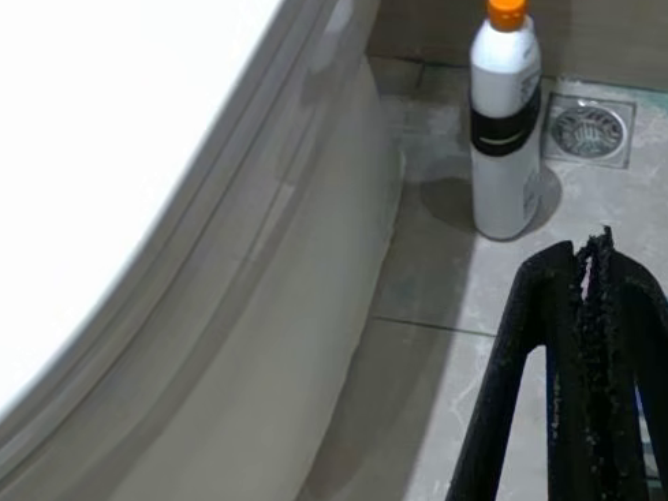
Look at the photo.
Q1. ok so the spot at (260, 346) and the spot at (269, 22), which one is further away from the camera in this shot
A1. the spot at (260, 346)

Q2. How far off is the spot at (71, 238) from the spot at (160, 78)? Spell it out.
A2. four inches

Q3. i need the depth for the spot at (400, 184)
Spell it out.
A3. thirty-eight inches

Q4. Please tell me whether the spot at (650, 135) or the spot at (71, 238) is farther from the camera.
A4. the spot at (650, 135)

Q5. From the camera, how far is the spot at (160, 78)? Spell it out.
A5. seventeen inches

